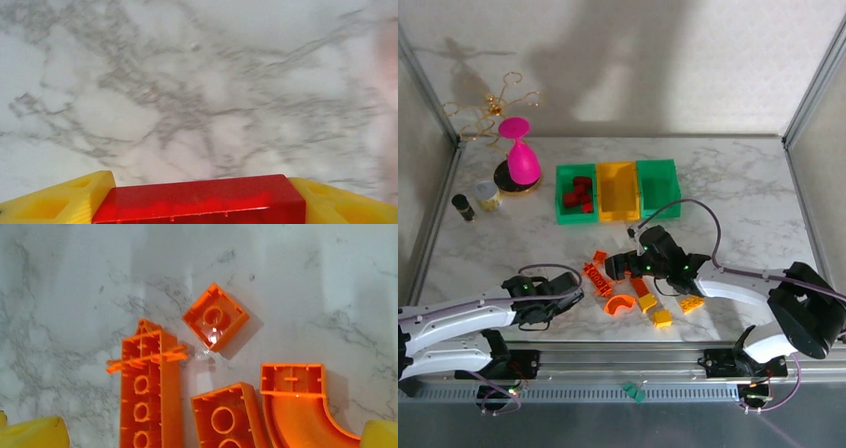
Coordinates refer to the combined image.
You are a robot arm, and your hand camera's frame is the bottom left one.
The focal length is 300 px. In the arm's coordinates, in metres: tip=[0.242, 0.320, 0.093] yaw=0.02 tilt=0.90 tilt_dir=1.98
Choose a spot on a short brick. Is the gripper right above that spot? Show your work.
Short brick: at (232, 439)
Spot straight below the gripper: (272, 435)
Error right in the picture: about -0.017 m
Error up in the picture: about -0.002 m
Picture right, in the arm's axes = (cos(yaw), sin(yaw)) = (cos(0.02), sin(0.02)) = (1.000, 0.020)
Picture up, in the arm's axes = (-sin(yaw), cos(yaw)) = (-0.020, 1.000)
Move = error right * picture right + error up * picture up = -0.017 * (1.000, 0.020) + (-0.002) * (-0.020, 1.000) = (-0.017, -0.002) m
Goal = tip + move = (0.242, 0.320) + (-0.017, -0.002) = (0.225, 0.318) m
Length of the move = sqrt((-0.017)^2 + (-0.002)^2) = 0.017 m
Lined up (within 0.02 m)? 0.017 < 0.02, so yes
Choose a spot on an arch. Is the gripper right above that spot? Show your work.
Arch: at (308, 426)
Spot straight below the gripper: (272, 435)
Error right in the picture: about 0.017 m
Error up in the picture: about 0.004 m
Picture right, in the arm's axes = (cos(yaw), sin(yaw)) = (cos(0.02), sin(0.02)) = (1.000, 0.020)
Picture up, in the arm's axes = (-sin(yaw), cos(yaw)) = (-0.020, 1.000)
Move = error right * picture right + error up * picture up = 0.017 * (1.000, 0.020) + 0.004 * (-0.020, 1.000) = (0.017, 0.004) m
Goal = tip + move = (0.242, 0.320) + (0.017, 0.004) = (0.259, 0.324) m
Length of the move = sqrt(0.017^2 + 0.004^2) = 0.017 m
Lined up (within 0.02 m)? 0.017 < 0.02, so yes
